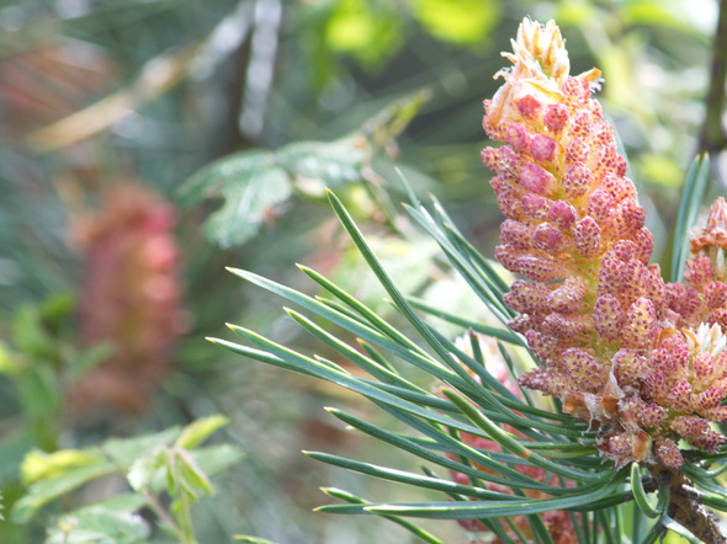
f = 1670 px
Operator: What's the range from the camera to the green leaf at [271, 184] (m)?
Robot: The camera is 0.265 m from the green leaf at [271, 184].
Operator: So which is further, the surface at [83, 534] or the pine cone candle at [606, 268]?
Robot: Looks like the surface at [83, 534].
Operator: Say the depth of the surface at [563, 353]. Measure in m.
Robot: That's 0.191 m.
